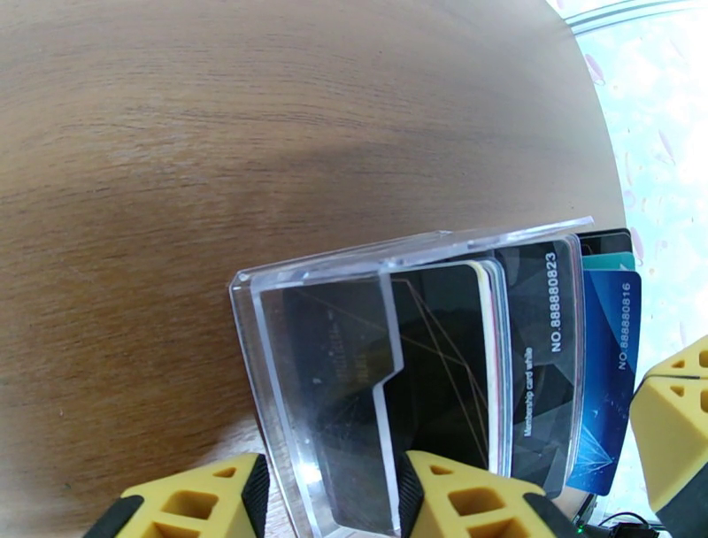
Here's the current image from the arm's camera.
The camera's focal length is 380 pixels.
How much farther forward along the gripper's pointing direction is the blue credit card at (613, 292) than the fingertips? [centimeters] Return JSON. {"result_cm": 2.4}
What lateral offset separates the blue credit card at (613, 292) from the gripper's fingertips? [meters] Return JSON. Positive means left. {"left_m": -0.088}
